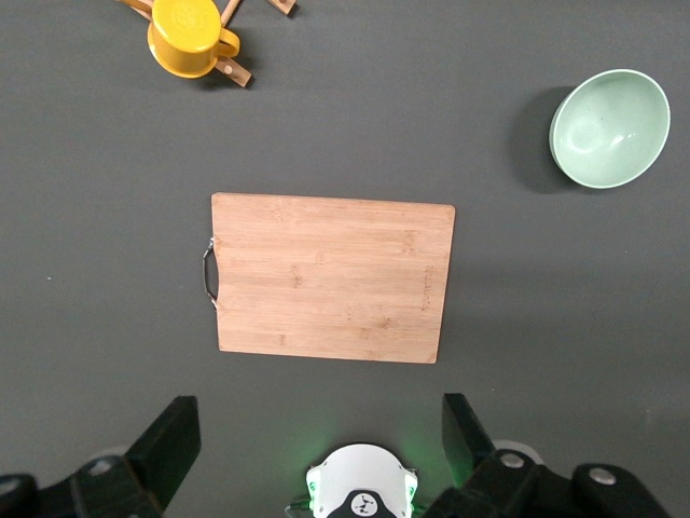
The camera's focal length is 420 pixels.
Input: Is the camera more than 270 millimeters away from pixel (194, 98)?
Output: yes
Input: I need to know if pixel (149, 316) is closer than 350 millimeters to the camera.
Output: no
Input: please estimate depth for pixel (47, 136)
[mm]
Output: 560 millimeters
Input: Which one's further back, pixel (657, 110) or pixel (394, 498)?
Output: pixel (394, 498)
